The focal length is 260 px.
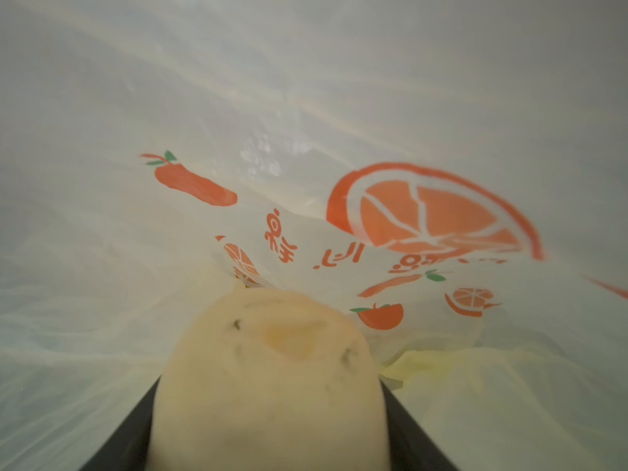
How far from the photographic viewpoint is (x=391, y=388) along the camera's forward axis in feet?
0.878

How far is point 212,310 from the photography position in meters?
0.081

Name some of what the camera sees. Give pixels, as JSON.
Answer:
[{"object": "pear", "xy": [272, 350]}]

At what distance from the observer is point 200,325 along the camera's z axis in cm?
7.7

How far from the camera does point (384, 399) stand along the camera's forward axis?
0.087 m

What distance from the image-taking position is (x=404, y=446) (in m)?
0.076

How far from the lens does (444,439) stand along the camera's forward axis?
0.851ft

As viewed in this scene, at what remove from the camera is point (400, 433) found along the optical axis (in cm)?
7.9

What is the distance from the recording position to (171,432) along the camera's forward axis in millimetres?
60
